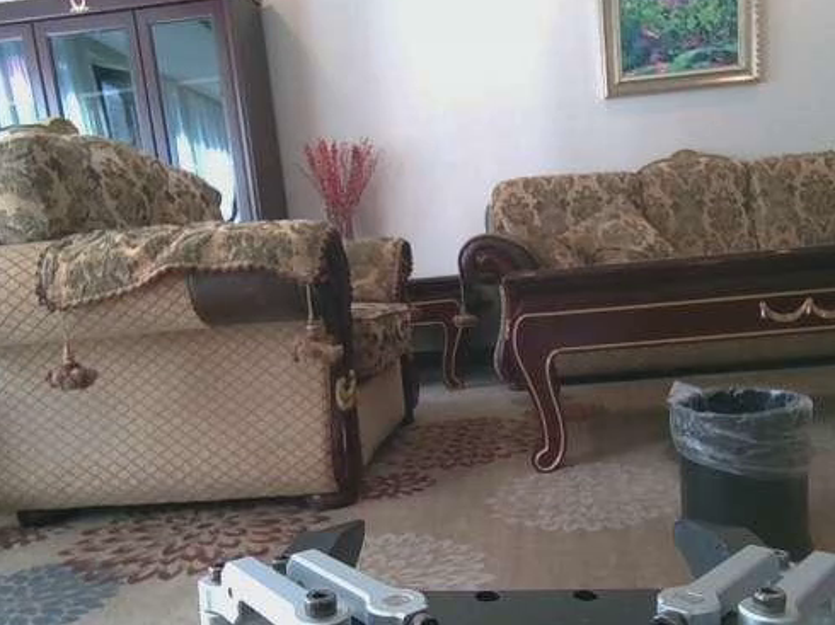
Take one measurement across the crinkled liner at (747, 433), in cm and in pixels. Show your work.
Actual size ≈ 21.6 cm
Edge pixels: (672, 433), (808, 433)
Size in the image = 808 − 672 = 136 px
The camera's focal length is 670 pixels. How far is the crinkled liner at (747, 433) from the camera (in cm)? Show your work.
Distance from the camera = focal length × actual size ÷ size in the image = 670 × 21.6 ÷ 136 = 106.4 cm
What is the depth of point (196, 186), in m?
2.207
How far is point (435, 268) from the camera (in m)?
3.728
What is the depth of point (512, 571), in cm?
118.1
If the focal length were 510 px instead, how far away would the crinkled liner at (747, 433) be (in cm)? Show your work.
Distance from the camera = focal length × actual size ÷ size in the image = 510 × 21.6 ÷ 136 = 81.0 cm
